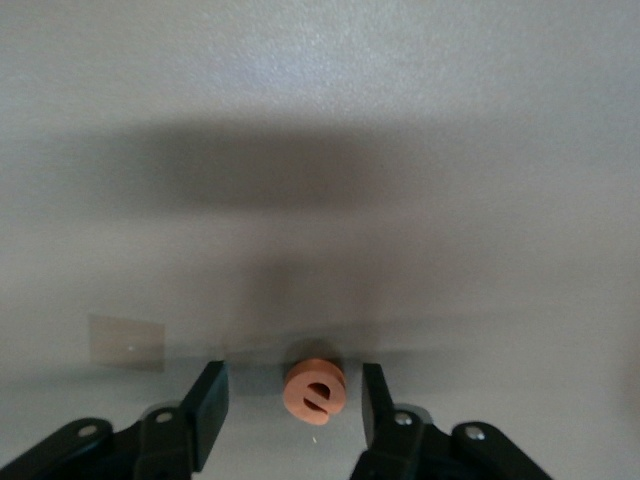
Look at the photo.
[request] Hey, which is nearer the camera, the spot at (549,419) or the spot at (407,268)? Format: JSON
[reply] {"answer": "spot at (407,268)"}
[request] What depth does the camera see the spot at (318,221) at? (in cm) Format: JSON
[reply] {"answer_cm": 13.9}
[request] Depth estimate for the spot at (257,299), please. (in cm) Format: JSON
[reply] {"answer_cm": 14.9}
